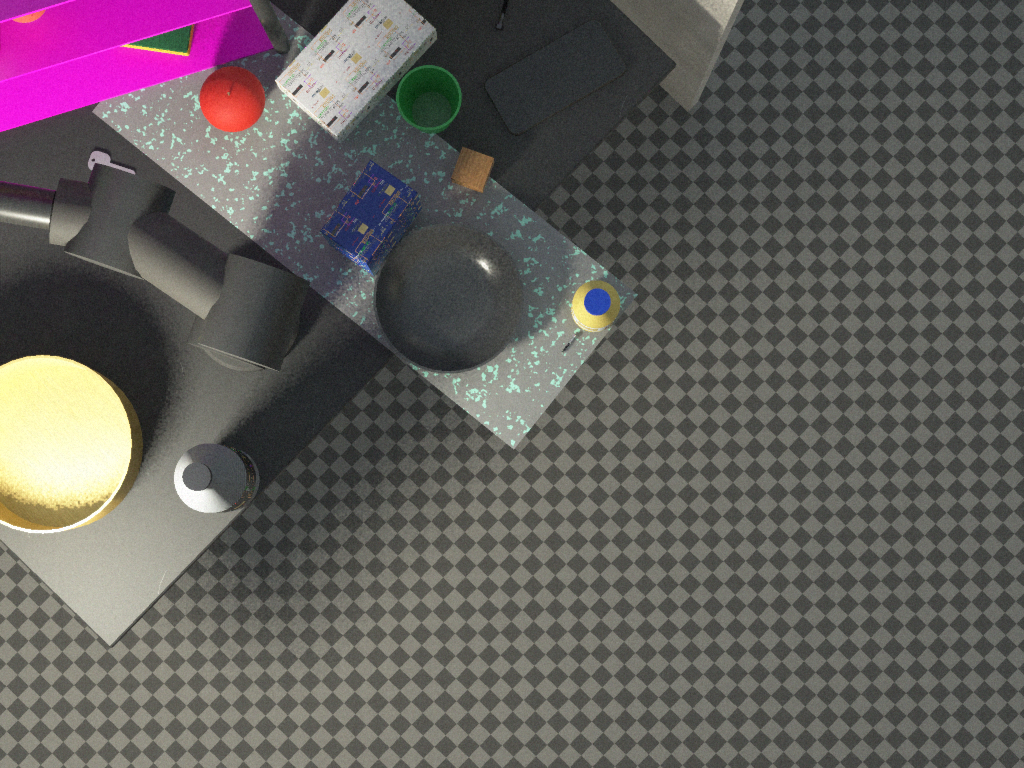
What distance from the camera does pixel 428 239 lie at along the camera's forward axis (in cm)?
310.4

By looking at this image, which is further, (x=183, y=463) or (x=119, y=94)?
(x=119, y=94)

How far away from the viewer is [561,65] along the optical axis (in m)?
3.13

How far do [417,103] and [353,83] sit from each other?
0.314 feet

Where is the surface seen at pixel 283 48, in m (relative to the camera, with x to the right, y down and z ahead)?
(-0.265, -0.389, 3.102)

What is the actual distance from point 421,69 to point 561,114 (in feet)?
0.64

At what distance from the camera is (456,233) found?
3.10m

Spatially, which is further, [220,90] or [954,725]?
[954,725]

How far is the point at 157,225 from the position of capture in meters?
2.86

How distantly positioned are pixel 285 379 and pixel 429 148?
31.8 centimetres

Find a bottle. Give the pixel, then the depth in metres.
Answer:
(595,306), 3.010 metres

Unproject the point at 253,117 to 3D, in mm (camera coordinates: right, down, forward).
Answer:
(-298, -307, 3084)

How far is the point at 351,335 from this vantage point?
312.3 centimetres

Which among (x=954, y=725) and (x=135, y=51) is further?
(x=954, y=725)

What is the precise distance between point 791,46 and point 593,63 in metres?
0.79

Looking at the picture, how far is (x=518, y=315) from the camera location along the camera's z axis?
308.7 centimetres

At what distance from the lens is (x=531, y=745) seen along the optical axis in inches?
149.62

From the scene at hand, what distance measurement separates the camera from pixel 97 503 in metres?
3.11
